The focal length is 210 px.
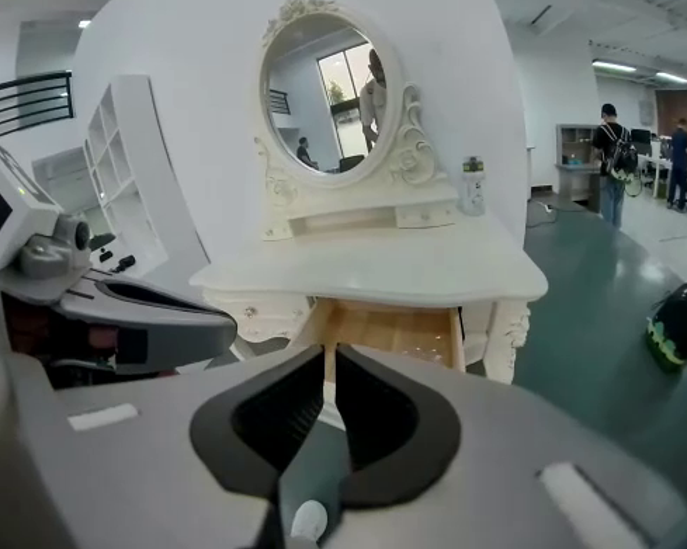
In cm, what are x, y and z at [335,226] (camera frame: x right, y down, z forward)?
(-3.1, -17.9, 78.1)

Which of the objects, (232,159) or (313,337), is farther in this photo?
(232,159)

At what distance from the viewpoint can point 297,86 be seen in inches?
22.72

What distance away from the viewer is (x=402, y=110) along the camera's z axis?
511 millimetres

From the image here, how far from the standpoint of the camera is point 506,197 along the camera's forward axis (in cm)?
57.4

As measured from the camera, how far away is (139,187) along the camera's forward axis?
80.7cm

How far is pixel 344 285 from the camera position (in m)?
0.443

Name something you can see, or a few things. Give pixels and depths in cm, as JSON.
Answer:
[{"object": "little bottle", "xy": [474, 184], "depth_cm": 53.2}]

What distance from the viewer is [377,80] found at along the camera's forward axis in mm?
494

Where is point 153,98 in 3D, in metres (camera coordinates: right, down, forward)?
(-1.147, -1.013, 0.725)

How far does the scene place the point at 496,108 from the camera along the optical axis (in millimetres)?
442

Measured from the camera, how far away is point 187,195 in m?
1.050

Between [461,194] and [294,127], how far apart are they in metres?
0.641

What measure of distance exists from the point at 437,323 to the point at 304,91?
850 millimetres

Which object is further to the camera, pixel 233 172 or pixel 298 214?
pixel 233 172

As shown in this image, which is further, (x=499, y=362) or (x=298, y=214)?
(x=298, y=214)

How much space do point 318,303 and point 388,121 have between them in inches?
22.39

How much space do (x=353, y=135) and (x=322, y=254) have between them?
42.9cm
